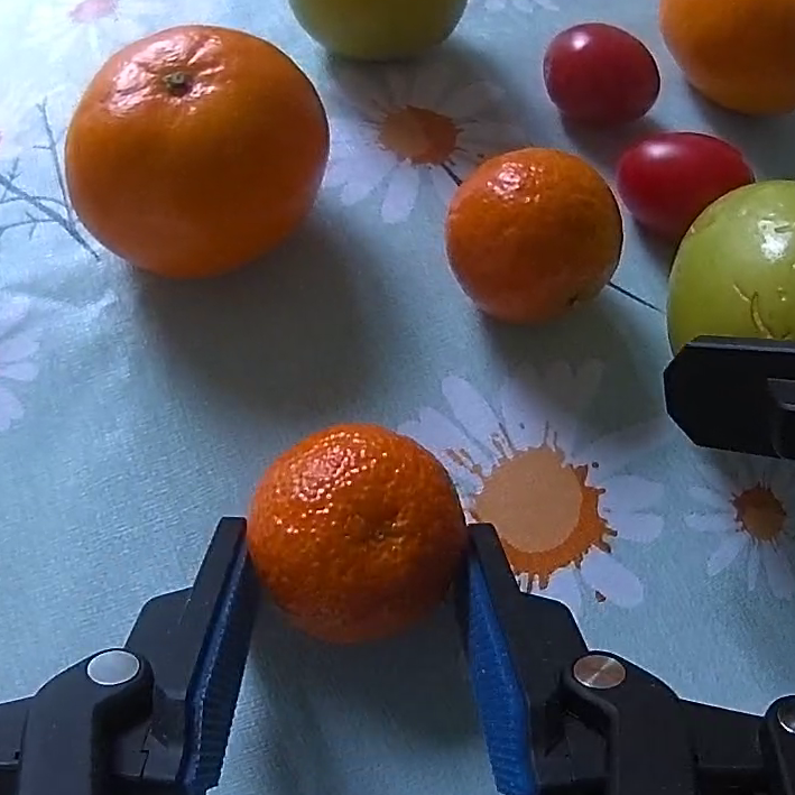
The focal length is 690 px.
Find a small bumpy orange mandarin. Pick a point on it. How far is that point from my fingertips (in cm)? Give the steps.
Where the fingertips would meet: at (356, 546), depth ≈ 13.1 cm
Small bumpy orange mandarin: at (353, 530), depth ≈ 10.0 cm
Ahead = object depth - fingertip depth = 10.0 - 13.1 = -3.1 cm
Right of the fingertips ≈ 0.0 cm
Down from the fingertips ≈ -1.1 cm
Distance = √(ahead² + right² + down²) = √((-3.1)² + 0.0² + (-1.1)²) = 3.3 cm
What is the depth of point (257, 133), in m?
0.128
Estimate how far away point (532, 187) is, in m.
0.130
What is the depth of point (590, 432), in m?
0.141
